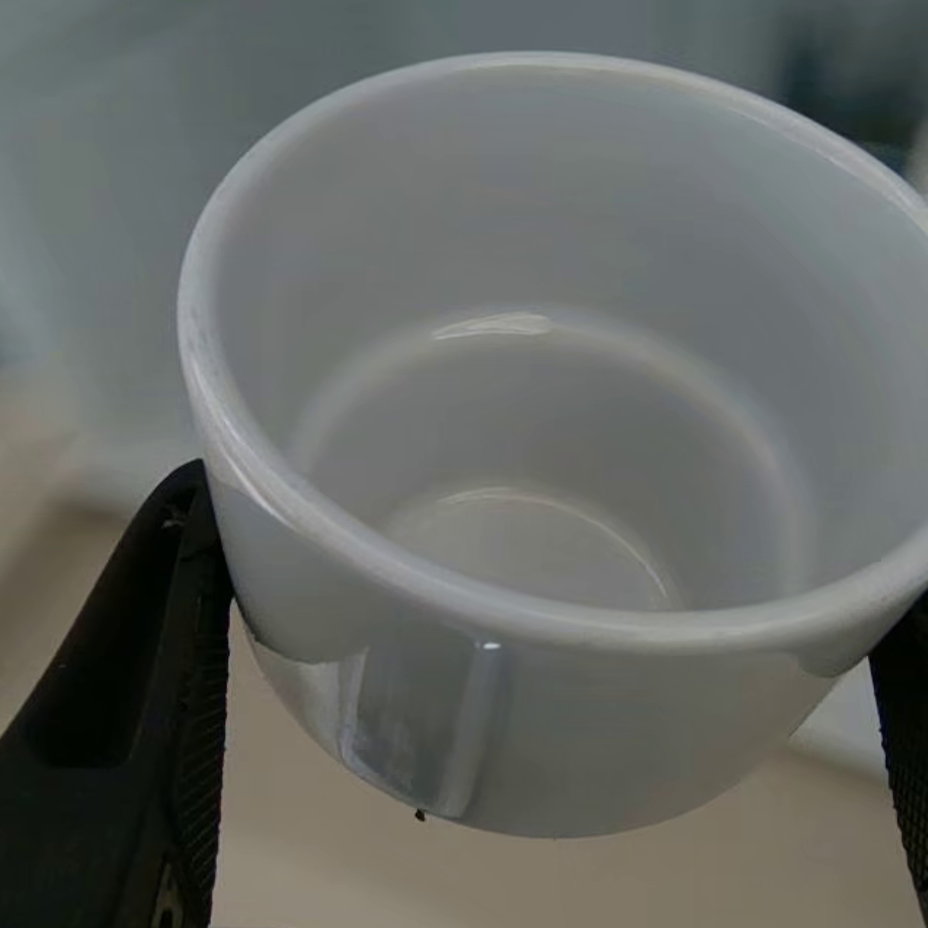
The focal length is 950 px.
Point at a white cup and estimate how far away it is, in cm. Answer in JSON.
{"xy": [599, 360], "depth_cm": 13.1}
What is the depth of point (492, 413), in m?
0.134
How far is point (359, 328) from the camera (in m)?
0.120
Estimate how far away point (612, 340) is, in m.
0.130
